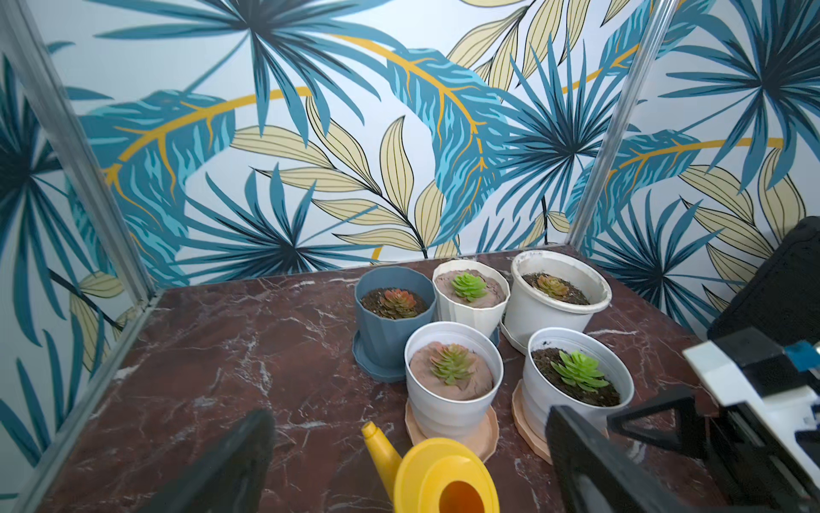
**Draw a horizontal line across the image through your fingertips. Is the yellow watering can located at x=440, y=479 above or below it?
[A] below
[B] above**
A

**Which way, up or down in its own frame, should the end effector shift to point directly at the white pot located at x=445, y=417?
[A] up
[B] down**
B

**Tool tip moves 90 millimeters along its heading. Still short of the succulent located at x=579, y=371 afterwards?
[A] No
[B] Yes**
B

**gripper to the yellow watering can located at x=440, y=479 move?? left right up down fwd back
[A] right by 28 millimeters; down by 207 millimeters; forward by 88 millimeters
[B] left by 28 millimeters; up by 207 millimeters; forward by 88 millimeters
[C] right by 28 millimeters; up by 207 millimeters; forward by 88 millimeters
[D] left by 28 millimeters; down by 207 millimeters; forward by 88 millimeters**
A

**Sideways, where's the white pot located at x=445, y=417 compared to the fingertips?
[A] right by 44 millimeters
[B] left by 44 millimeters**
A

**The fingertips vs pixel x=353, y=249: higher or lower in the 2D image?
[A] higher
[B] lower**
B

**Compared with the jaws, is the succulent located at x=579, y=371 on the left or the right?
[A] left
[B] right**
B

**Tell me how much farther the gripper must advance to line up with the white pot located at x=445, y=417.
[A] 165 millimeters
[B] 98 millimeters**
A

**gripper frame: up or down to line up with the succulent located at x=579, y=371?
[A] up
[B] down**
B

